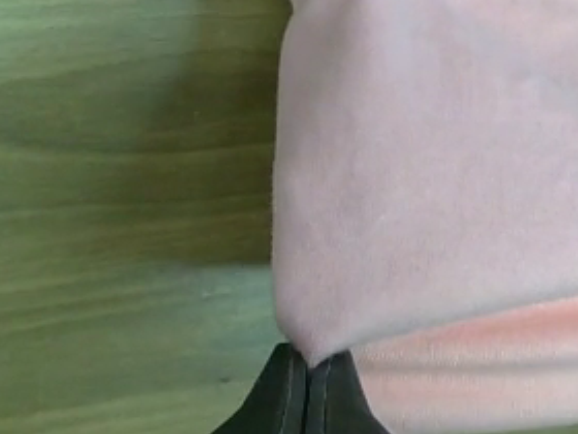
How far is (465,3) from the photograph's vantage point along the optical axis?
19.1 centimetres

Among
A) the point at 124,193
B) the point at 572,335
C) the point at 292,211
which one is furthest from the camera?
the point at 124,193

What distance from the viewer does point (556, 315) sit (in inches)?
6.39

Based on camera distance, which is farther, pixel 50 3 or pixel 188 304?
pixel 188 304

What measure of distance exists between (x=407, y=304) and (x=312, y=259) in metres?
0.019

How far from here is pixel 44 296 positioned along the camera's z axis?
0.699 ft

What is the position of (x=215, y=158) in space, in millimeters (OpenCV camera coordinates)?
(-19, -16, 222)

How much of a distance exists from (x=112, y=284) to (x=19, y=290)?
0.023 meters

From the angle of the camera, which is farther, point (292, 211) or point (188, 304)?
point (188, 304)

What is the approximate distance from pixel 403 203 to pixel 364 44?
38mm

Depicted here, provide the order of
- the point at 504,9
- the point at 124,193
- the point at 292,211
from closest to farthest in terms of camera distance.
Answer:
the point at 292,211, the point at 504,9, the point at 124,193

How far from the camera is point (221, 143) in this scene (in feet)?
0.727

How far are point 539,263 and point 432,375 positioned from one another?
0.031 m

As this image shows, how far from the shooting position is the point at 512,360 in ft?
0.532

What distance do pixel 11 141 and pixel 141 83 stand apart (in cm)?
3.5

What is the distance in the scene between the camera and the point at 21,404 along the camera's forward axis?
8.48 inches

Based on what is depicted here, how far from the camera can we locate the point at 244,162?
0.737 ft

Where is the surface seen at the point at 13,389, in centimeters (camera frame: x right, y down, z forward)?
(-7.2, 4.5, 21.4)

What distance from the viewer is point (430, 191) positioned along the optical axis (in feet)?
0.502

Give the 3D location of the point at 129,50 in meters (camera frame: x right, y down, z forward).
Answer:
(-0.040, -0.042, 0.210)

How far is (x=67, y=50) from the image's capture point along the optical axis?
0.205m

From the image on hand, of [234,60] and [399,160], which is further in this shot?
[234,60]

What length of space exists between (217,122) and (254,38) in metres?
0.025
